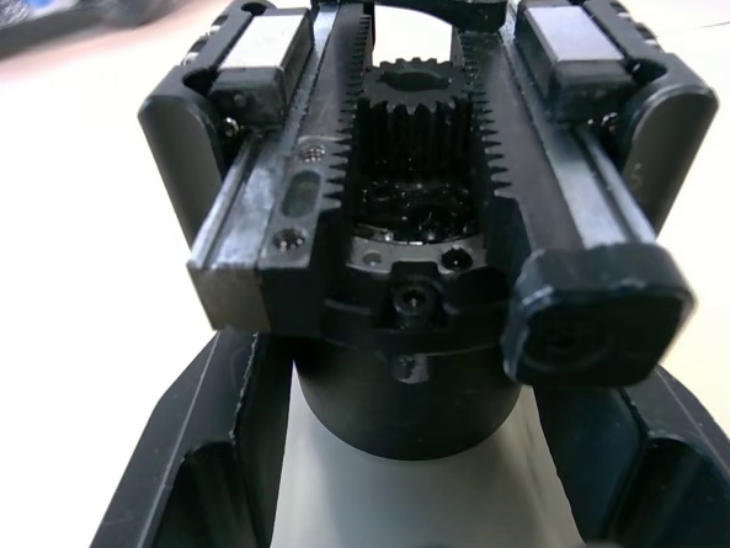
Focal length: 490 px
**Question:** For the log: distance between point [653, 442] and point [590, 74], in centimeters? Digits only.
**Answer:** 4.4

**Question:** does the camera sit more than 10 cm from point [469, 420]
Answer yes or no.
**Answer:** no

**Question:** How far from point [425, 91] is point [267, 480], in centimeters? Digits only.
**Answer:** 5.9

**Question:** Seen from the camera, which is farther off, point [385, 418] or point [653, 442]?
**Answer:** point [385, 418]

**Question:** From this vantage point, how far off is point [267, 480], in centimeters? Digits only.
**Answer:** 7.1

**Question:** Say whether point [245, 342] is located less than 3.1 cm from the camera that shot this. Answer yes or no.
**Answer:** no

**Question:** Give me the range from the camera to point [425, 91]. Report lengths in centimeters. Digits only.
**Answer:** 6.4

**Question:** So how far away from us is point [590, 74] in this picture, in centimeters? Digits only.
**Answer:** 5.5

